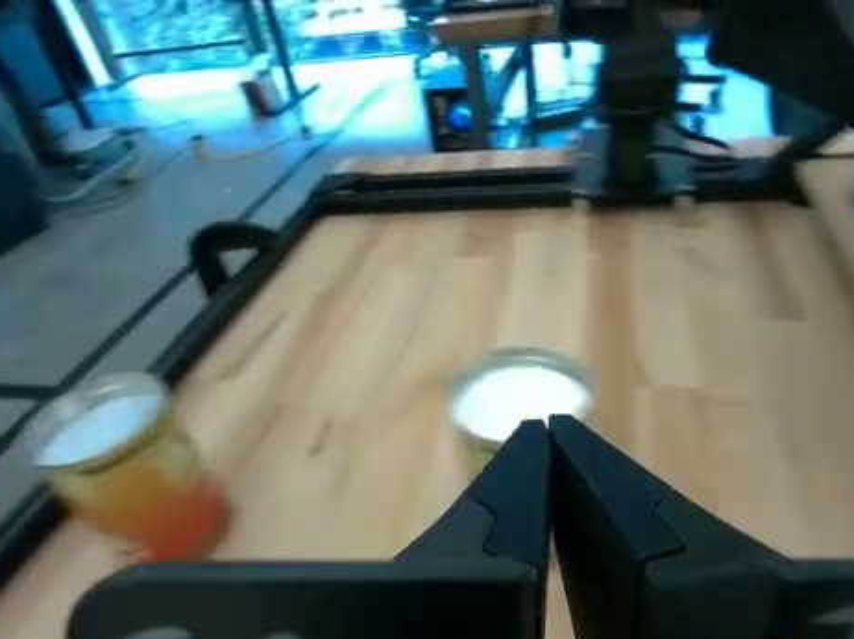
**tool tip to the can at pixel (115, 455), distance please
Give it in centimetres. No need to be exact. Number only.**
26

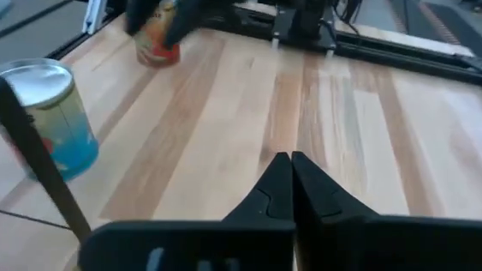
**tool tip to the can at pixel (38, 78), distance please
Give it in centimetres. No need to be exact. Number only.**
24

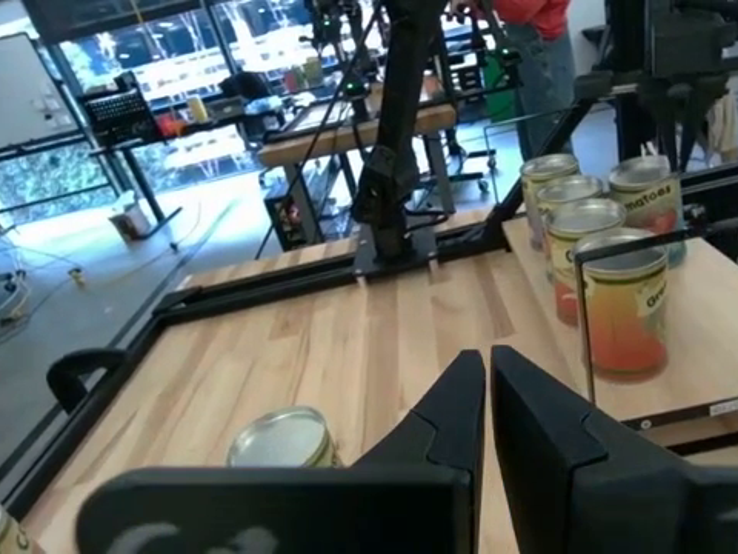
**tool tip to the mid-table can at pixel (286, 440), distance please
Give it in centimetres. No need to be exact. Number only.**
26

